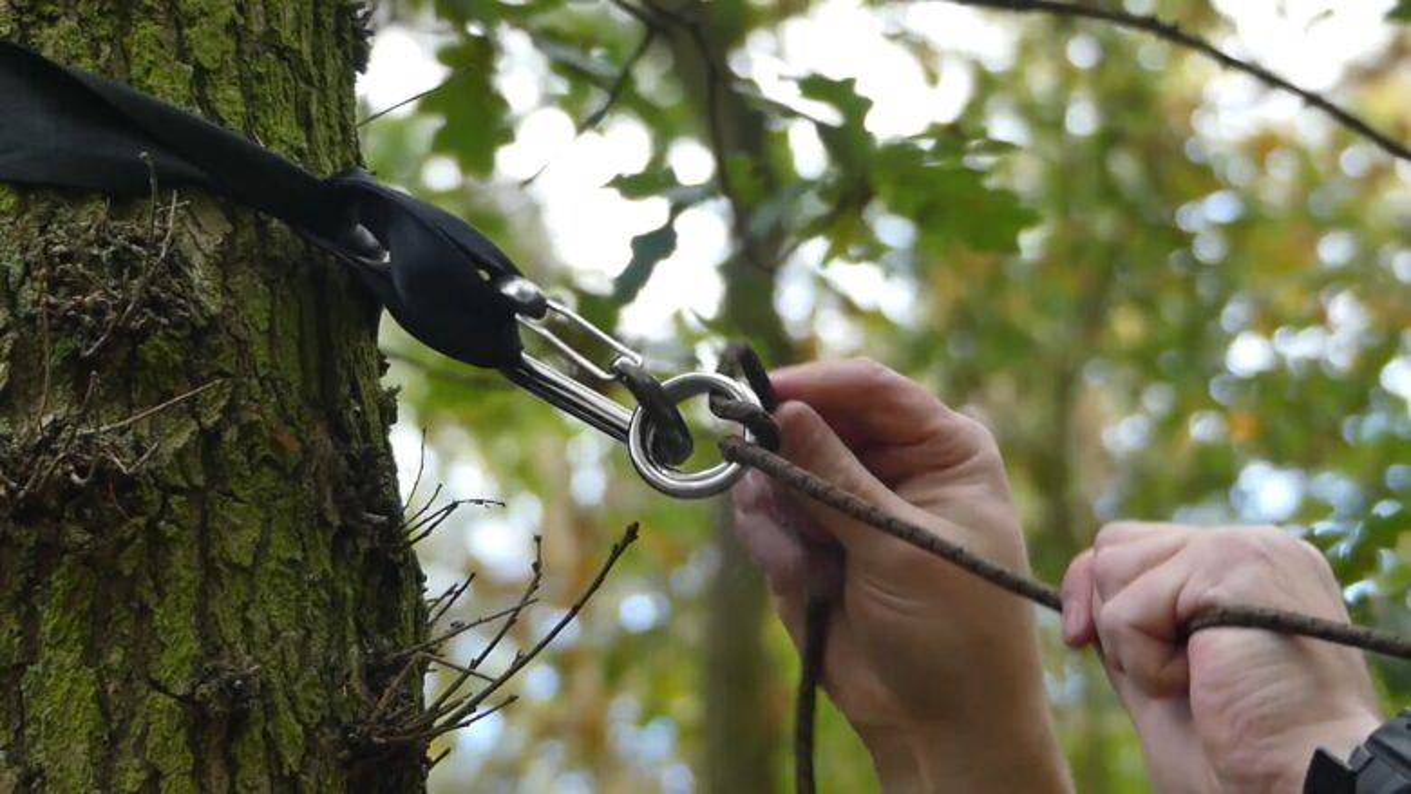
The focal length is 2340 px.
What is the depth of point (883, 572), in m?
0.892
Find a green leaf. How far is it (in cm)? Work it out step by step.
Location: (471, 107)
Edges: (467, 37), (473, 172)
Apparent span = √((473 - 467)² + (172 - 37)²) = 135 px
Physical span ≈ 7.4 cm
Depth = focal length · physical span / apparent span = 2340 · 7.4 / 135 = 128.3 cm
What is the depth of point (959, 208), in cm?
121.0
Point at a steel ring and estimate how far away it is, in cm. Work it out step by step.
Location: (672, 474)
Edges: (666, 494), (713, 373)
Apparent span = √((713 - 666)² + (494 - 373)²) = 130 px
Physical span ≈ 4.6 cm
Depth = focal length · physical span / apparent span = 2340 · 4.6 / 130 = 82.8 cm
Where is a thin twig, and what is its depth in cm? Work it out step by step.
Location: (552, 632)
Edges: (444, 731), (635, 523)
Apparent span = √((635 - 444)² + (731 - 523)²) = 282 px
Physical span ≈ 9.3 cm
Depth = focal length · physical span / apparent span = 2340 · 9.3 / 282 = 77.2 cm
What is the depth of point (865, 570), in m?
0.897
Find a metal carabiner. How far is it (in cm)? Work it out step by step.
Location: (612, 411)
Edges: (500, 292), (733, 483)
Apparent span = √((733 - 500)² + (483 - 292)²) = 301 px
Physical span ≈ 10.7 cm
Depth = focal length · physical span / apparent span = 2340 · 10.7 / 301 = 83.2 cm
